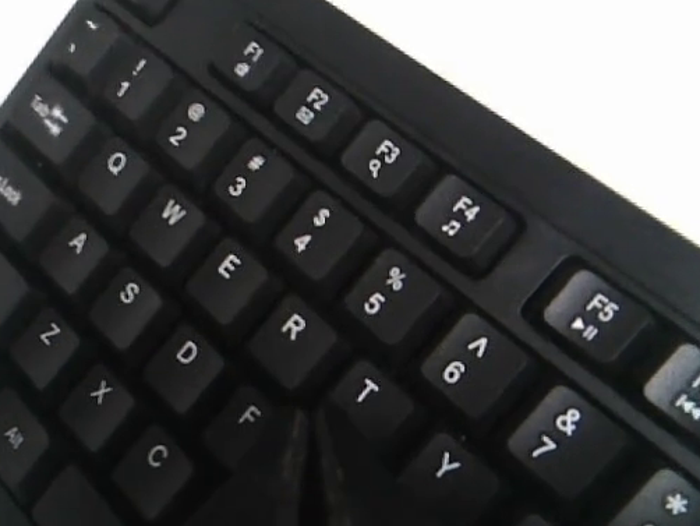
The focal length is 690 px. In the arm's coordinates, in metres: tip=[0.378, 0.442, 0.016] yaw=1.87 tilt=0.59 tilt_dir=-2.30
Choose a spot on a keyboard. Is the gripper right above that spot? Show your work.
Keyboard: at (226, 216)
Going straight down, the gripper lands at: (321, 490)
Gap right in the image ≈ -0.023 m
Gap up in the image ≈ 0.054 m
Image right, in the arm's axes = (cos(yaw), sin(yaw)) = (cos(1.87), sin(1.87)) = (-0.295, 0.956)
Image up, in the arm's axes = (-sin(yaw), cos(yaw)) = (-0.956, -0.295)
Move = gap right · image right + gap up · image up = -0.023 · (-0.295, 0.956) + 0.054 · (-0.956, -0.295) = (-0.045, -0.038) m
New position = tip + move = (0.378, 0.442) + (-0.045, -0.038) = (0.333, 0.404) m
Distance to move = √((-0.045)² + (-0.038)²) = 0.059 m
Lined up (within 0.02 m)? 0.059 ≥ 0.02, so no
